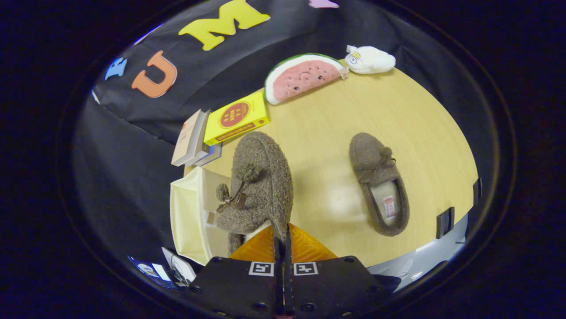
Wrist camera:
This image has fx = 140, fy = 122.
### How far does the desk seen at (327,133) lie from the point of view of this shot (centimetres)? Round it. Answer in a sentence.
That's 37 cm.

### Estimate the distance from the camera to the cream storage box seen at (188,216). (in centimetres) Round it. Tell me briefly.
Maybe 33 cm.

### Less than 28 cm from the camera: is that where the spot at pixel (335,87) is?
no

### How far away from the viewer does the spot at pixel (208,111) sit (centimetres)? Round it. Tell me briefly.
59 cm from the camera.

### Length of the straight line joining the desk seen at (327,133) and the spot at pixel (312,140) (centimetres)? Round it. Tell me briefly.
About 5 cm apart.

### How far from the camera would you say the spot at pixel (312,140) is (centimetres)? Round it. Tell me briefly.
Roughly 38 cm from the viewpoint.

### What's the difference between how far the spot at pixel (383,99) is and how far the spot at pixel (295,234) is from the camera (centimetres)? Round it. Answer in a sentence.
The spot at pixel (383,99) sits 22 cm further back.

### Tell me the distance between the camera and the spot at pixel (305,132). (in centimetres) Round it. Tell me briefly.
Maybe 40 cm.

